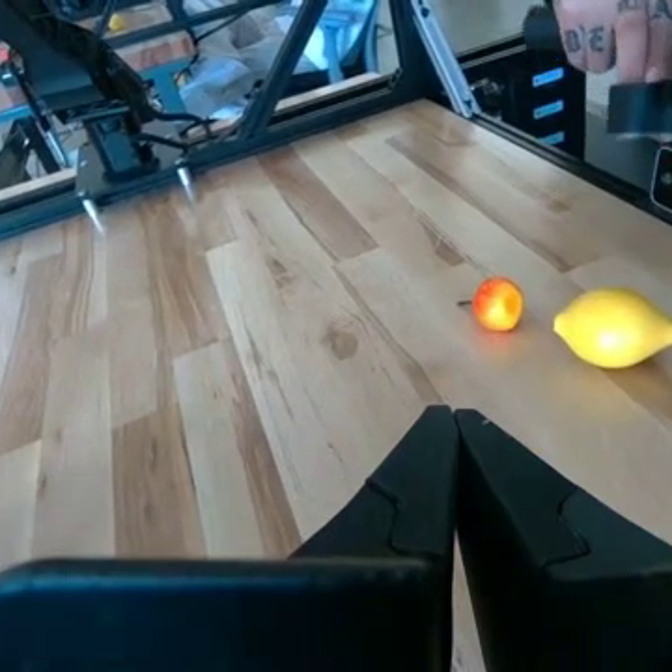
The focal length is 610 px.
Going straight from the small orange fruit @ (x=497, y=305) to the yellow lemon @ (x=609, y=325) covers 0.07 metres.
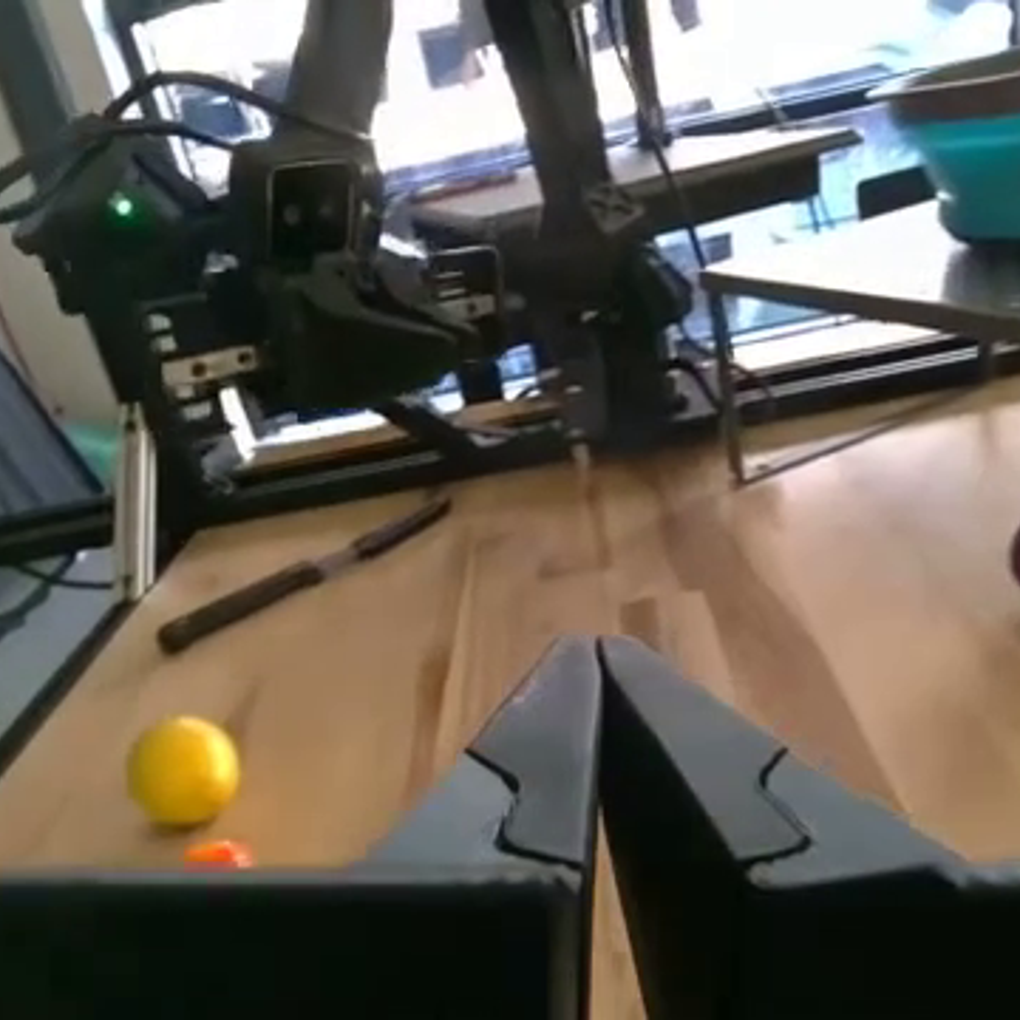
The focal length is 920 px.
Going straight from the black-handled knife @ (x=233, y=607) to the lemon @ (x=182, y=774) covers 0.19 metres.
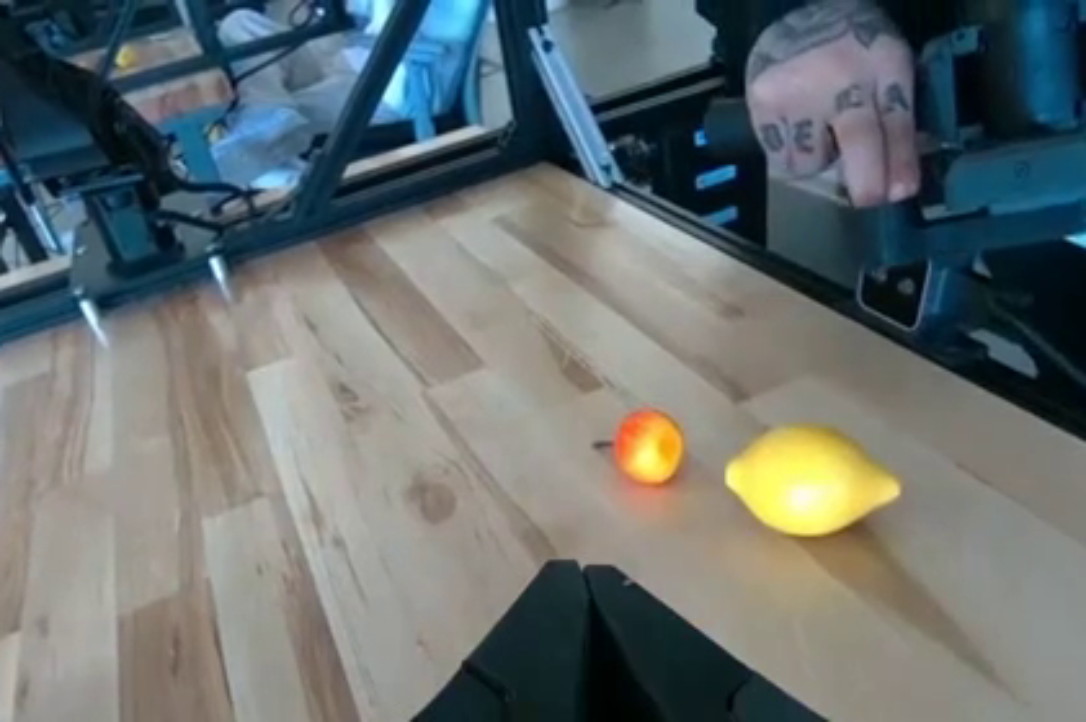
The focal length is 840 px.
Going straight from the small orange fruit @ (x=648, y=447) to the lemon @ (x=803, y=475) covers 0.07 metres.
